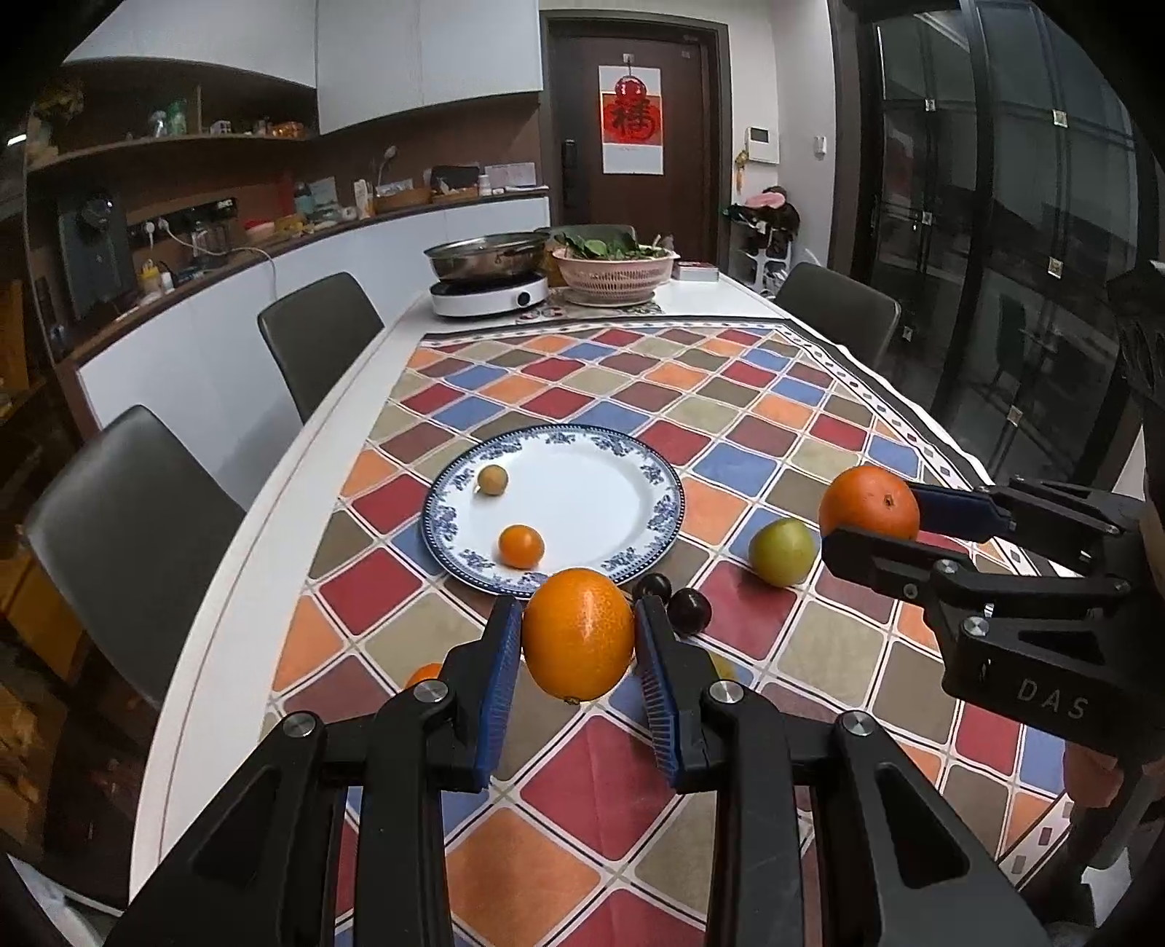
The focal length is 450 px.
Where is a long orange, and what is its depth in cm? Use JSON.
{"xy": [577, 632], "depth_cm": 11.1}
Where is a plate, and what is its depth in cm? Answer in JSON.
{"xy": [583, 503], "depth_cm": 38.3}
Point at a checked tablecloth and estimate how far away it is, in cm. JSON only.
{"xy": [583, 824], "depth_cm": 18.8}
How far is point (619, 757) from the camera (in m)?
0.22
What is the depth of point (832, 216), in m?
1.49
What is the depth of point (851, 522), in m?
0.13
